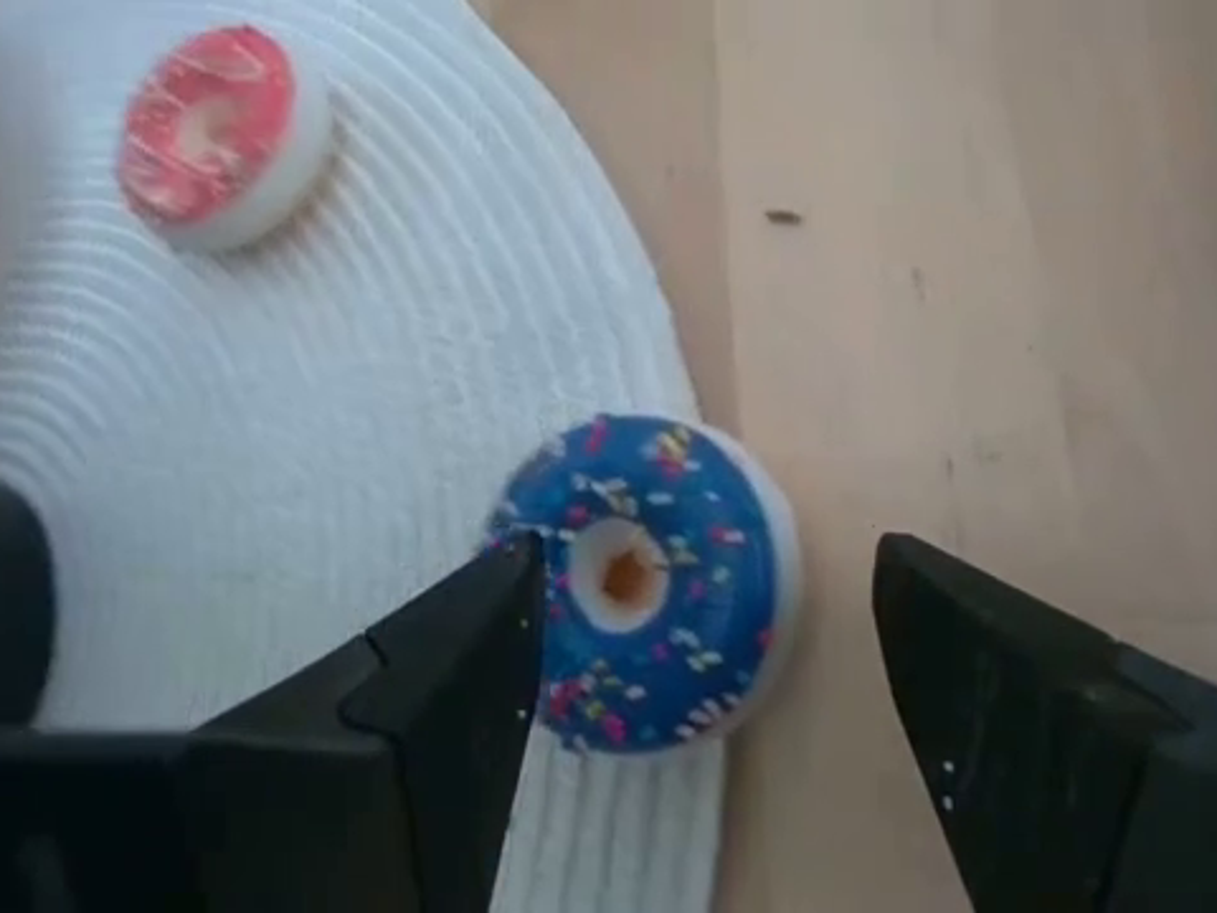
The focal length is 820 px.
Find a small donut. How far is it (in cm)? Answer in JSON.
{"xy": [657, 511], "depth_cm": 11.3}
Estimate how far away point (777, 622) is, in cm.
10.9
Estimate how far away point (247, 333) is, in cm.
17.7
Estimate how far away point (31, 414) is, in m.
0.20
